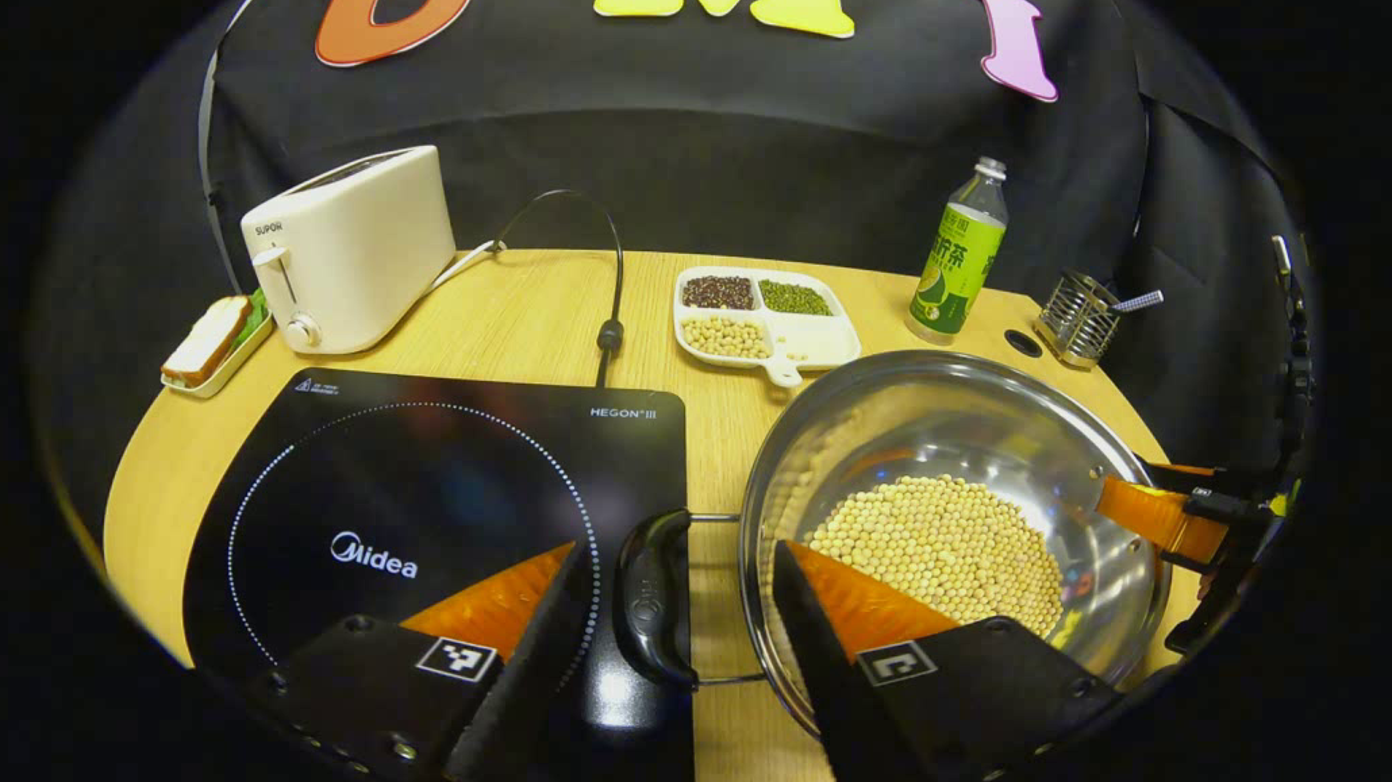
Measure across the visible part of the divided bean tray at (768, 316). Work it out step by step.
True size ≈ 15.0 cm
Edges: (674, 318), (858, 338)
Size in the image = √((858 - 674)² + (338 - 318)²) = 185 px
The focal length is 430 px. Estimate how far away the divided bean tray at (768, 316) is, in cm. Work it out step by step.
Depth = focal length × true size / size in the image = 430 × 15.0 / 185 = 34.9 cm
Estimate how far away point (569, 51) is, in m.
0.386
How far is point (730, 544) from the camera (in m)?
0.199
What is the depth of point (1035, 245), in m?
0.489
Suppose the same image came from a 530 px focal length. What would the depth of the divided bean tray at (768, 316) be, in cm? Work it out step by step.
Depth = focal length × true size / size in the image = 530 × 15.0 / 185 = 43.0 cm
